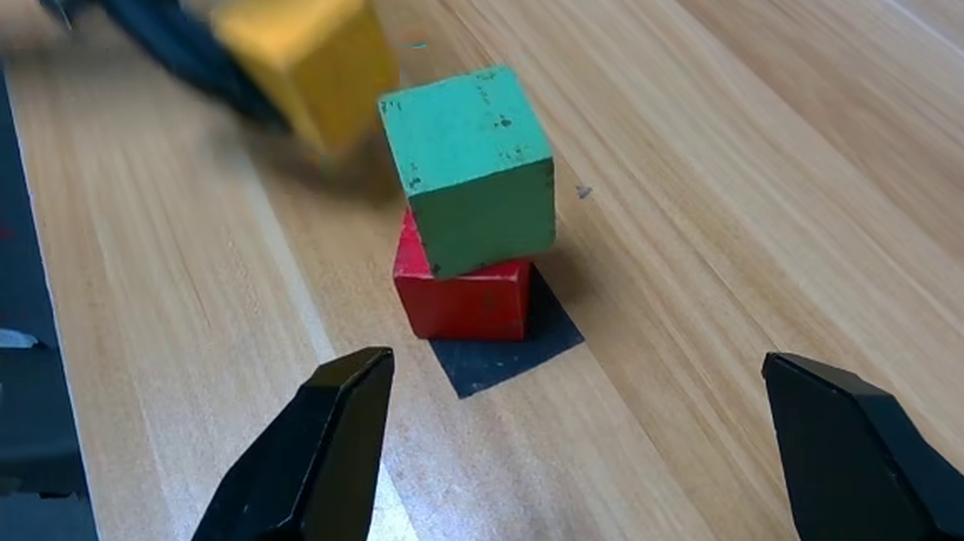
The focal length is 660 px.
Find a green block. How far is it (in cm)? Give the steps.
Pixel: (472, 150)
Opposite edges: (450, 78), (502, 261)
Apparent size = √((502 - 450)² + (261 - 78)²) = 190 px
Actual size ≈ 5.6 cm
Distance from the camera = focal length · actual size / apparent size = 660 · 5.6 / 190 = 19.5 cm
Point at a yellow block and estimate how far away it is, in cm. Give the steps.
Pixel: (305, 37)
Opposite edges: (265, 93), (371, 5)
Apparent size = √((371 - 265)² + (93 - 5)²) = 138 px
Actual size ≈ 4.8 cm
Distance from the camera = focal length · actual size / apparent size = 660 · 4.8 / 138 = 23.0 cm
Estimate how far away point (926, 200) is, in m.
0.248
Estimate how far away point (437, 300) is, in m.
0.214
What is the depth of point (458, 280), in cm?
20.4
